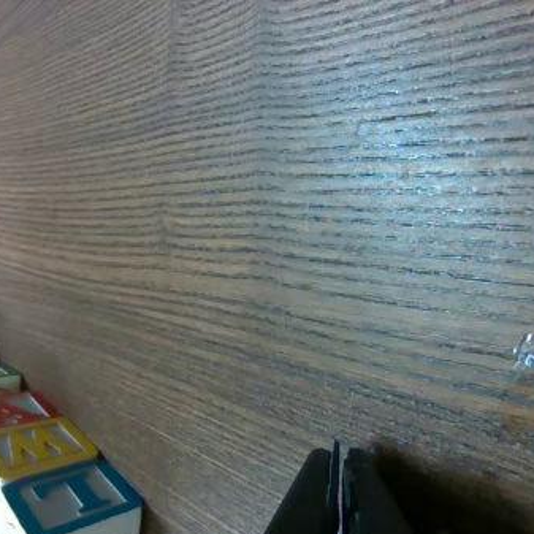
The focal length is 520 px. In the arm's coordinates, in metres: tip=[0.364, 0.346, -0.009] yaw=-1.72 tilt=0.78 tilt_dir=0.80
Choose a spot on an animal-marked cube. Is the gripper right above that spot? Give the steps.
Animal-marked cube: at (70, 509)
Spot straight below the gripper: (358, 465)
Error right in the image ~ -0.091 m
Error up in the image ~ -0.029 m
Image right, in the arm's axes = (cos(yaw), sin(yaw)) = (cos(-1.72), sin(-1.72)) = (-0.149, -0.989)
Image up, in the arm's axes = (-sin(yaw), cos(yaw)) = (0.989, -0.149)
Move = error right * image right + error up * image up = -0.091 * (-0.149, -0.989) + (-0.029) * (0.989, -0.149) = (-0.015, 0.094) m
Goal = tip + move = (0.364, 0.346) + (-0.015, 0.094) = (0.349, 0.440) m
Distance to move = sqrt((-0.015)**2 + 0.094**2) = 0.095 m
Lined up (within 0.02 m)? 0.095 >= 0.02, so no
